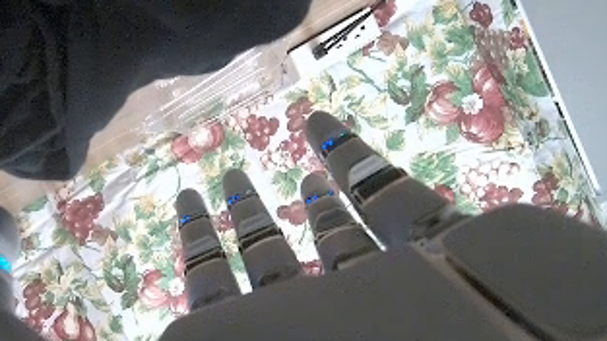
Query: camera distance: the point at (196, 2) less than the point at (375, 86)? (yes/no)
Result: yes
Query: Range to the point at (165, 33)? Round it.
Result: 10 cm
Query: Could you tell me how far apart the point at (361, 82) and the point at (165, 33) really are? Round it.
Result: 73 cm
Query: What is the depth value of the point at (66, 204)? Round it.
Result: 70 cm
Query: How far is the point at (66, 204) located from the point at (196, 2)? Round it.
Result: 73 cm
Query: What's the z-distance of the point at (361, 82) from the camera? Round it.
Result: 81 cm
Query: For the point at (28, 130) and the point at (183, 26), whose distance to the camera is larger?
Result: the point at (28, 130)
